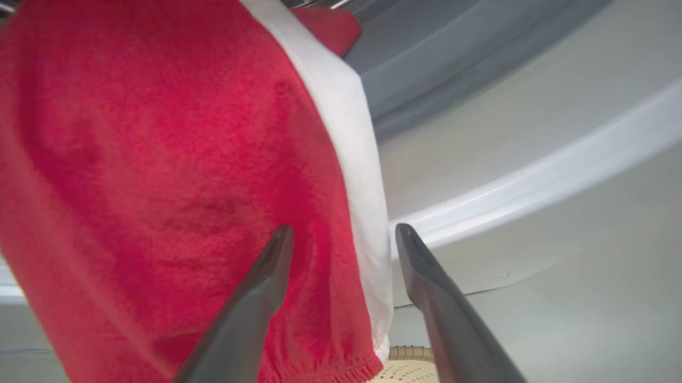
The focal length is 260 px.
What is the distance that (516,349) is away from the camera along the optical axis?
33.5 cm
